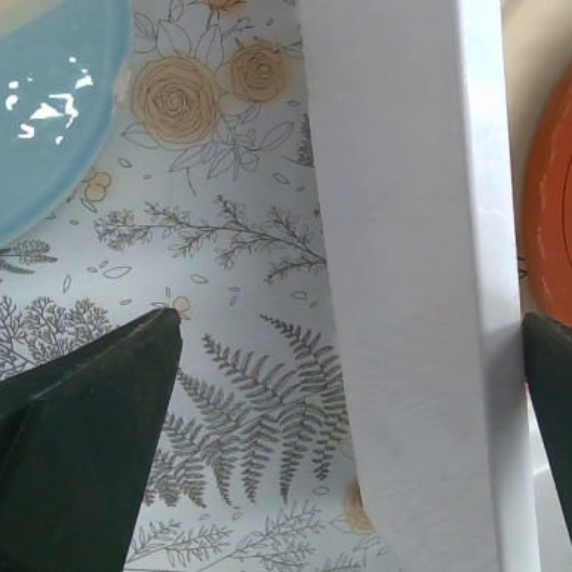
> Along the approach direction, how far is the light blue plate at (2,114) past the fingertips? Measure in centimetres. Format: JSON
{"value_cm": 10.6}
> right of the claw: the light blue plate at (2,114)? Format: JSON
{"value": false}
